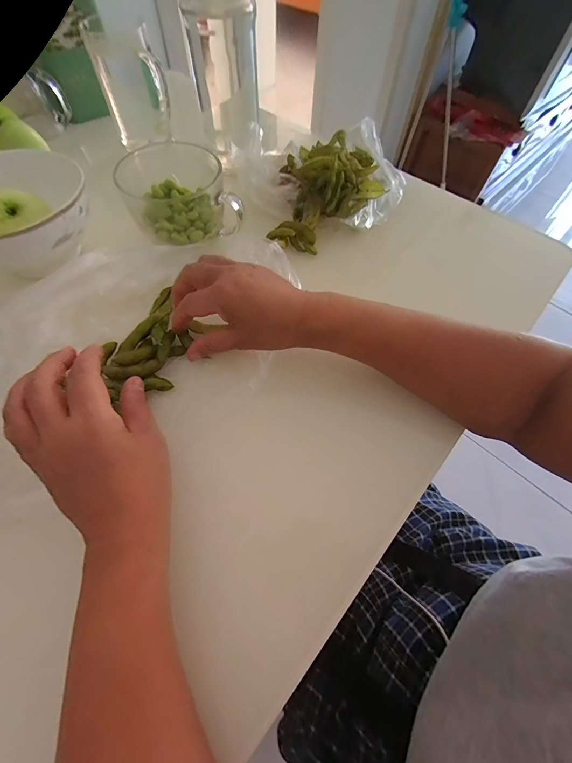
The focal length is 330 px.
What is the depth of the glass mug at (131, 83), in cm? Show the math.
Endpoints: (95, 15), (144, 145)
Actual size ≈ 18.8 cm
Size in pixels = √((144 − 95)² + (145 − 15)²) = 139 px
Distance = focal length × actual size / size in pixels = 330 × 18.8 / 139 = 44.6 cm
